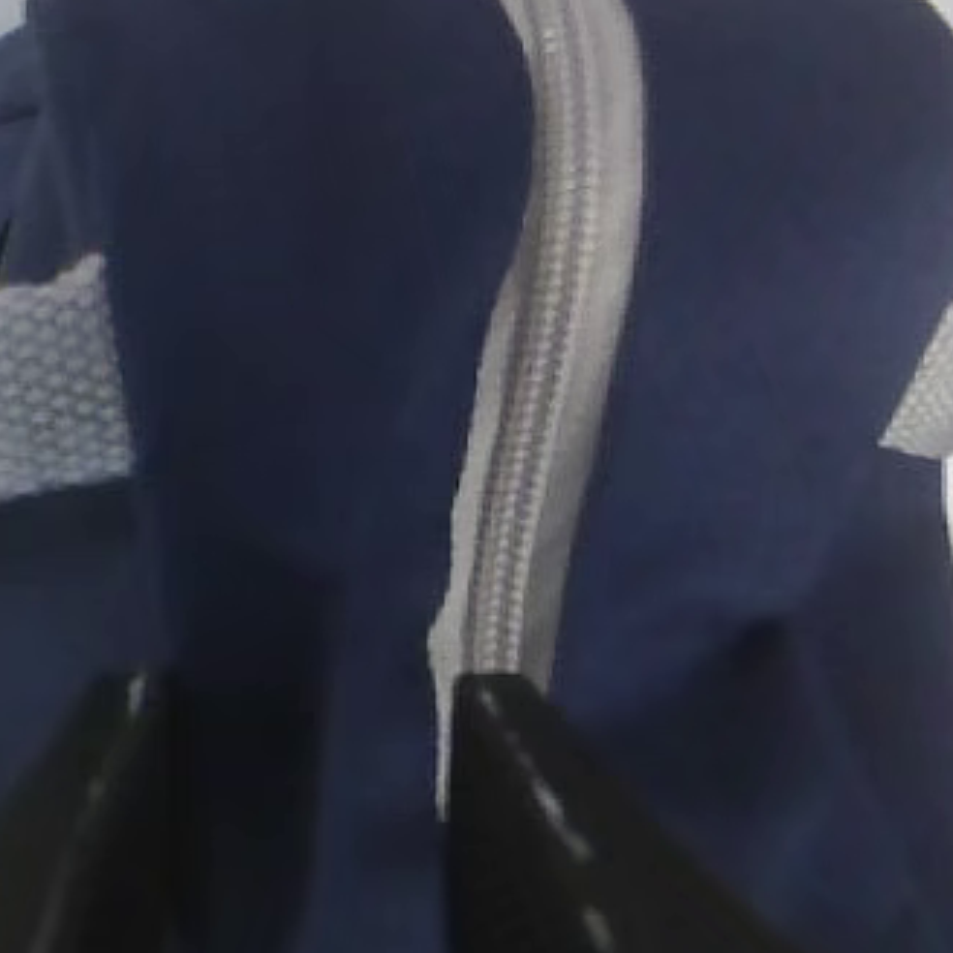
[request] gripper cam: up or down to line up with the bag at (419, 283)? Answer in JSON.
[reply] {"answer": "up"}
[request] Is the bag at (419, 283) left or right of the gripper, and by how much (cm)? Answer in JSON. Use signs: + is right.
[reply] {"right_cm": 0.9}
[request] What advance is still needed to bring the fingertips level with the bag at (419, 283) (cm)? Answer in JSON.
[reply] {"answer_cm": 2.2}
